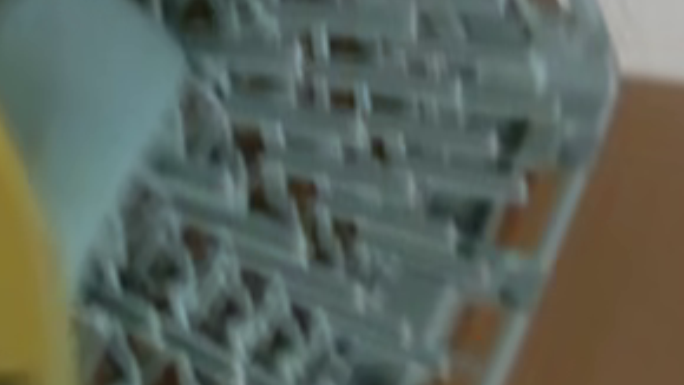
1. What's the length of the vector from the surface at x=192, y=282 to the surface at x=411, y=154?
Roughly 18.1 centimetres.
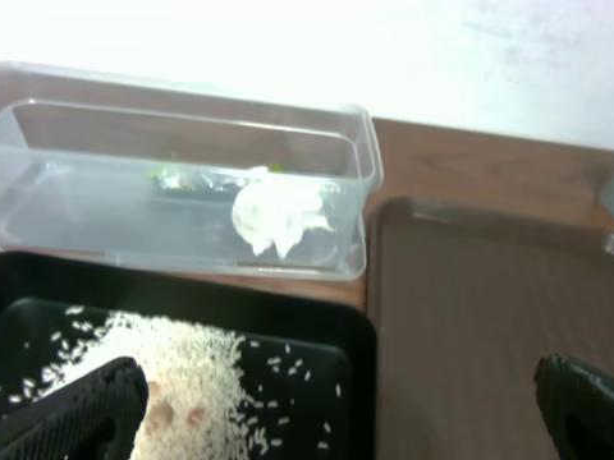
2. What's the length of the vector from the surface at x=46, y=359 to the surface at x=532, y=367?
Roughly 34.8 centimetres.
